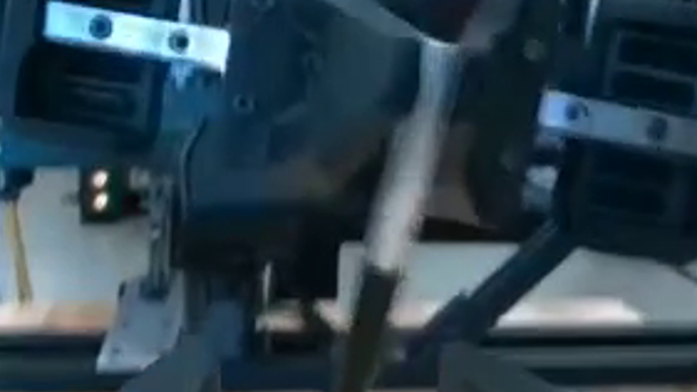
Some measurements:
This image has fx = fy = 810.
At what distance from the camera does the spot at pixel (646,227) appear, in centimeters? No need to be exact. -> Approximately 23 centimeters.
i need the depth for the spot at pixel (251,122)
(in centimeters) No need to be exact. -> Approximately 19 centimeters.
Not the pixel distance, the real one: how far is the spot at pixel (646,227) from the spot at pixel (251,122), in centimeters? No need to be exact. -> Approximately 11 centimeters.
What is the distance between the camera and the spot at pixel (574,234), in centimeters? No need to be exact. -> Approximately 22 centimeters.
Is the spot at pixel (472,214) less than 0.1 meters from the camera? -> Nope.
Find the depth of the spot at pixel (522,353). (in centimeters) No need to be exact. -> Approximately 57 centimeters.
